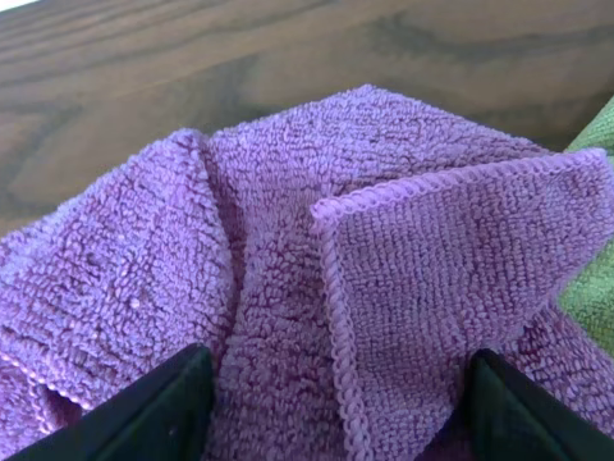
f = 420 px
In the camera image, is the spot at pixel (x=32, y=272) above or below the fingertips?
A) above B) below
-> A) above
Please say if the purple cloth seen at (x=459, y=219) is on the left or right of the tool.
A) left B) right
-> B) right
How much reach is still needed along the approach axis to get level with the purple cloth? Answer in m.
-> 0.009 m
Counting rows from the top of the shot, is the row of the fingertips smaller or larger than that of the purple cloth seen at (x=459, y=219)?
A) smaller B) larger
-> B) larger
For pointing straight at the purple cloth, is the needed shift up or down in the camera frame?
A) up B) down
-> A) up
